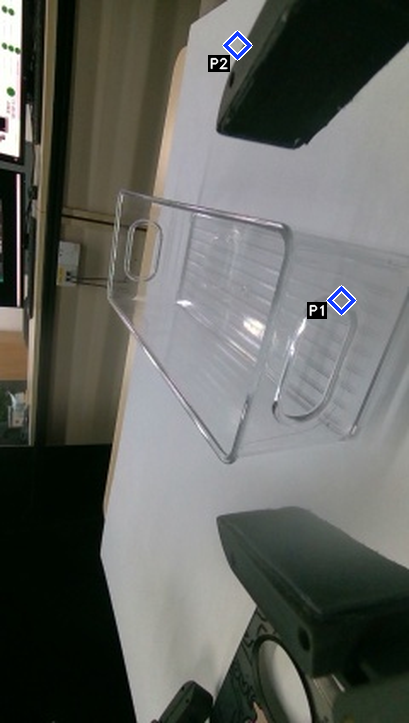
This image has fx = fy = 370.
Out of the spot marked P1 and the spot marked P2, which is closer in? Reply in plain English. The spot marked P1 is nearer.
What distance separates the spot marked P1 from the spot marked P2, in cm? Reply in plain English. Somewhere around 27 centimeters.
